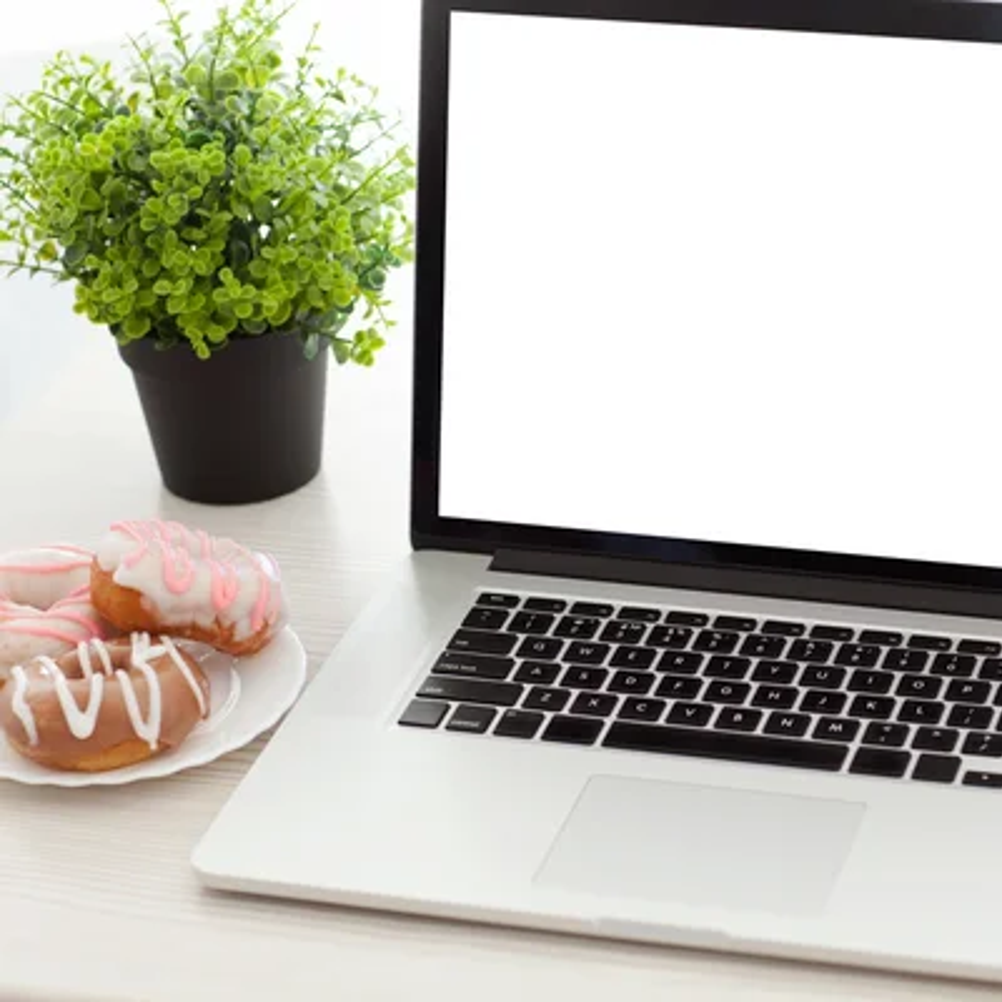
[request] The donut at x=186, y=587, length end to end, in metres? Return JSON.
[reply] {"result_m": 0.08}
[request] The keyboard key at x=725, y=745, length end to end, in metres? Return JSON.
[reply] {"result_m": 0.09}
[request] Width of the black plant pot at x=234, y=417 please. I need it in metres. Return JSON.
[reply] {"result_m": 0.08}
